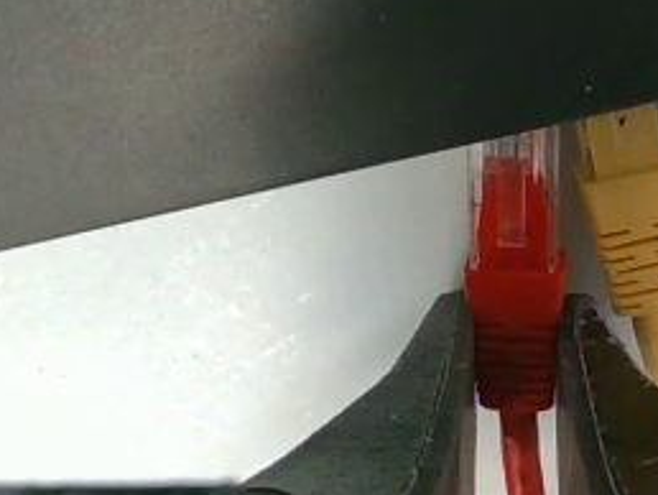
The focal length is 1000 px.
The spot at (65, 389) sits 16.7 centimeters from the camera.
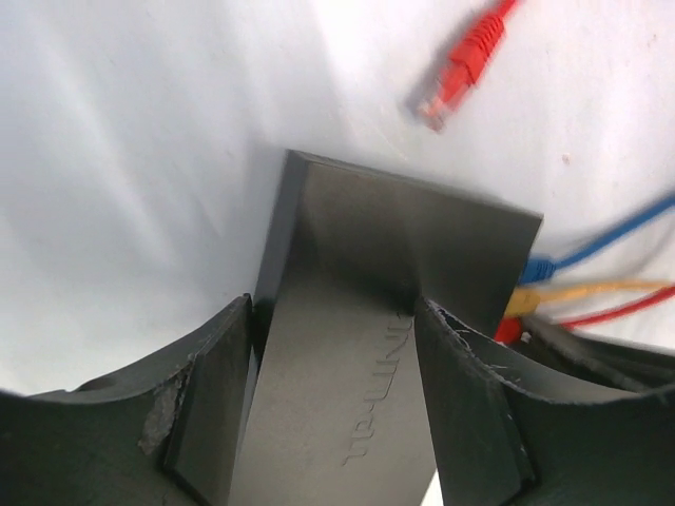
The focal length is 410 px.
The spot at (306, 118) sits 13.7 centimeters from the camera.
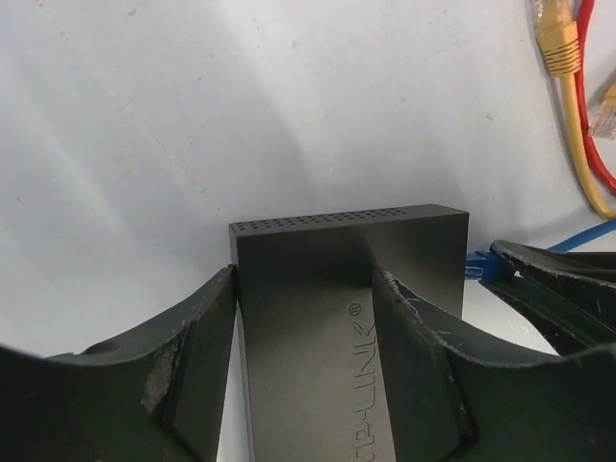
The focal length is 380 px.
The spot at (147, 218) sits 14.4 centimeters from the camera.
